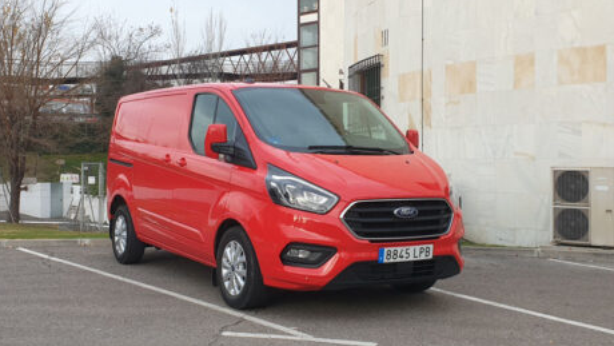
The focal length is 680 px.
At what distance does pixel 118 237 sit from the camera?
28.0ft

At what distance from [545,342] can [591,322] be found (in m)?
0.95

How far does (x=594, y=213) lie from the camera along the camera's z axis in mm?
10090

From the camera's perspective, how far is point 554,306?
21.2ft

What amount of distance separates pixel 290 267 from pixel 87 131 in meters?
36.2

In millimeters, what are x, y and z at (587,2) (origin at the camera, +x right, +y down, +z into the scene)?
(4346, -2646, 10707)

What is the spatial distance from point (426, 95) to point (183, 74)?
70.7 ft

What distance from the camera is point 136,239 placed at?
813cm

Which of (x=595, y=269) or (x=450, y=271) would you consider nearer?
(x=450, y=271)

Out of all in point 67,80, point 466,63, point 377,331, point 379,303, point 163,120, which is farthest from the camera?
point 67,80

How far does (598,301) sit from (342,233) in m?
3.05

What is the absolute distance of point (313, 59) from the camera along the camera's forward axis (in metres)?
30.9

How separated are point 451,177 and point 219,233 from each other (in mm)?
7409

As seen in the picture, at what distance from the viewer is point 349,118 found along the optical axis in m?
6.67

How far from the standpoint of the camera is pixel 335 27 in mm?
29478

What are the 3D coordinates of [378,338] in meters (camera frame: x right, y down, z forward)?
(0.53, 1.23, 5.12)

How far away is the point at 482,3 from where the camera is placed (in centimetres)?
1200

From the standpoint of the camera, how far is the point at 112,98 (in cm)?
3625

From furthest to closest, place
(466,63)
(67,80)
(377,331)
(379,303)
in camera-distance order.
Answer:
(67,80), (466,63), (379,303), (377,331)

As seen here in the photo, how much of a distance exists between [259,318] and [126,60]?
32236 mm

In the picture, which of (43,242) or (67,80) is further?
(67,80)

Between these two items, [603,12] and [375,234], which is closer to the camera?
[375,234]

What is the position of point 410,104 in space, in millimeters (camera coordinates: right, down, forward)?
(2038, -1345, 13576)
